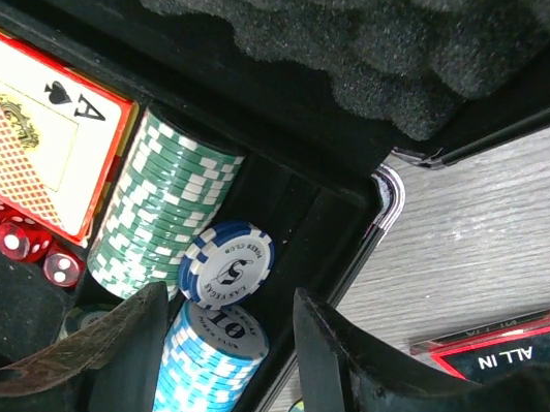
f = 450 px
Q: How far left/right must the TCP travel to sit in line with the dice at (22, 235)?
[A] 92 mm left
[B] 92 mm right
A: [A] 92 mm left
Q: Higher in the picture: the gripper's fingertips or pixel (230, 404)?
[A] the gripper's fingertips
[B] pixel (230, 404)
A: [A] the gripper's fingertips
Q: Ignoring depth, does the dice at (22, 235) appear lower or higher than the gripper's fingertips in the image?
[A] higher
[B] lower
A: [A] higher
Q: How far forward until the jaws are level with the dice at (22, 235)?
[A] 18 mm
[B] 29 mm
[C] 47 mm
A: [C] 47 mm
